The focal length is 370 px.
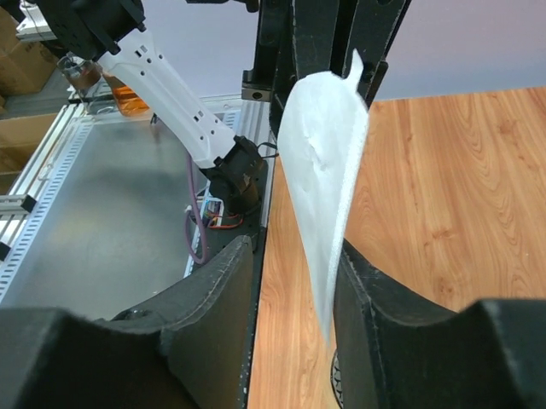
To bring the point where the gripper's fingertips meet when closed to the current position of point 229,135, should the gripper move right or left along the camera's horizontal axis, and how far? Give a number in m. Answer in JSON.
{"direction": "left", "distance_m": 0.064}

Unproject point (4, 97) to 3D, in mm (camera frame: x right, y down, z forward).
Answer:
(-1969, -788, 2767)

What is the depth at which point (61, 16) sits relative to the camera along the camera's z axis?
1.310 ft

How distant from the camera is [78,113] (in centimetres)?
95.1

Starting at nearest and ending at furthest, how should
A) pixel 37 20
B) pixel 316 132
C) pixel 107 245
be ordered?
pixel 316 132
pixel 107 245
pixel 37 20

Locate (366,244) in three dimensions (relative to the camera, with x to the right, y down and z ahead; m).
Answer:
(0.150, 0.063, 0.579)

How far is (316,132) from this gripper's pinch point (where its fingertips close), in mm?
49

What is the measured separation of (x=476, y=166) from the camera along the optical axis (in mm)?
616

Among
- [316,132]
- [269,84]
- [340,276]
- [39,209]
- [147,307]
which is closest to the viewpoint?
[147,307]

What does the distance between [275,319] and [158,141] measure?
0.493 m

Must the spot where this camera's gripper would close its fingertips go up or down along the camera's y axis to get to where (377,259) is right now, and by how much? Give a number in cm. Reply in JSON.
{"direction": "down", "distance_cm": 6.8}

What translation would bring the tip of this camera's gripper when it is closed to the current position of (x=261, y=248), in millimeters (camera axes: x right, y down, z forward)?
(-20, 56, 467)

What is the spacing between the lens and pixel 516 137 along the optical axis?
2.069 ft

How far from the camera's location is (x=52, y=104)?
102.87 inches

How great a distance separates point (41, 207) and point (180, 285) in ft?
2.698

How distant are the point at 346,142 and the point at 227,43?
71.7cm

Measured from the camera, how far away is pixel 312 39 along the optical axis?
161 millimetres

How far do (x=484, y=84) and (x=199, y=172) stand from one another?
0.625m

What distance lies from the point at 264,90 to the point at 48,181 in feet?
2.548

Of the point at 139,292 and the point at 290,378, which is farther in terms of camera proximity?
the point at 139,292

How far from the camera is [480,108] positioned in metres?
0.686

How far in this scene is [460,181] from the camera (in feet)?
1.992

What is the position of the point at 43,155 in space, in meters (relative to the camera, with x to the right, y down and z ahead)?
(-0.539, -0.115, 0.882)

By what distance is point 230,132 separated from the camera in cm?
53.8

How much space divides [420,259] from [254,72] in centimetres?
43.5

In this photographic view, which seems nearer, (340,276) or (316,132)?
(340,276)

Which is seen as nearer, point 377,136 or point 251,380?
point 251,380
